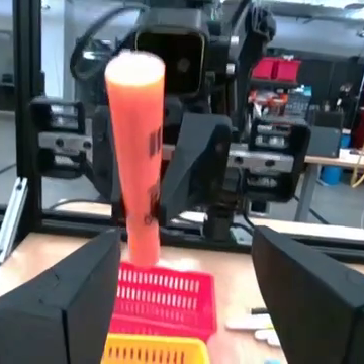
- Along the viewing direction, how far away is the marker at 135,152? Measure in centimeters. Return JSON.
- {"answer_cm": 11.9}
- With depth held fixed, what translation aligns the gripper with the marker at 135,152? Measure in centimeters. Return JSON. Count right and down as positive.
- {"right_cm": -1.7, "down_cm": -2.5}
